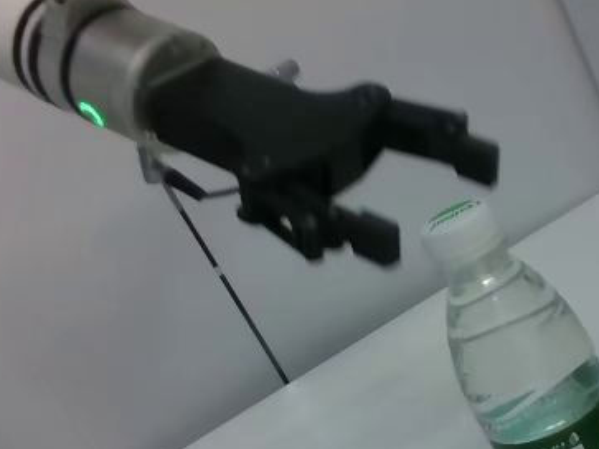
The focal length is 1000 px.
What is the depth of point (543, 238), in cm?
88.0
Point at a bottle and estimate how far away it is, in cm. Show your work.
Pixel: (556, 428)
Opposite edges: (478, 421), (597, 357)
Size in the image = √((597 − 478)² + (421 − 357)²) = 135 px
True size ≈ 5.8 cm
Distance from the camera = focal length × true size ÷ size in the image = 1000 × 5.8 ÷ 135 = 43.0 cm
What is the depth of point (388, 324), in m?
0.870
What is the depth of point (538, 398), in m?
0.413
